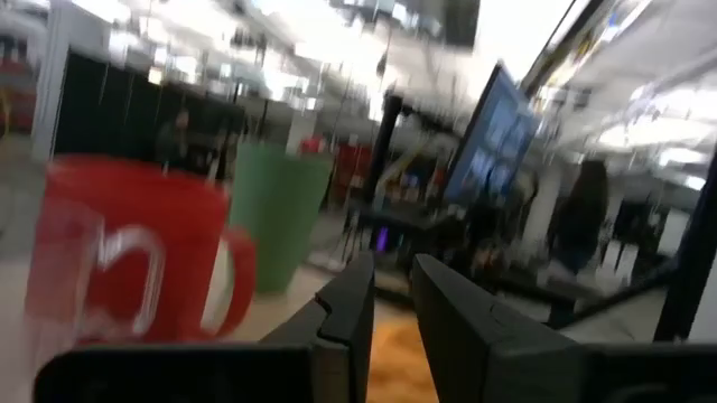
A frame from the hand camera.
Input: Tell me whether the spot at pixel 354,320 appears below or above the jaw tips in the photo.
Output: below
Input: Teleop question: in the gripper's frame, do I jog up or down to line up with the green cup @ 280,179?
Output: down
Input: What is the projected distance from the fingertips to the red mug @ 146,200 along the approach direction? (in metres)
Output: 0.060 m
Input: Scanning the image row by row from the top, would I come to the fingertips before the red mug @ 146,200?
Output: no
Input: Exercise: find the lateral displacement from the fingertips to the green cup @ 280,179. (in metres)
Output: 0.074 m to the left
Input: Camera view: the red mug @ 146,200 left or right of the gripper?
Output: left
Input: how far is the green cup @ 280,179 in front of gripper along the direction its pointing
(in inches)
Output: 7.0 in
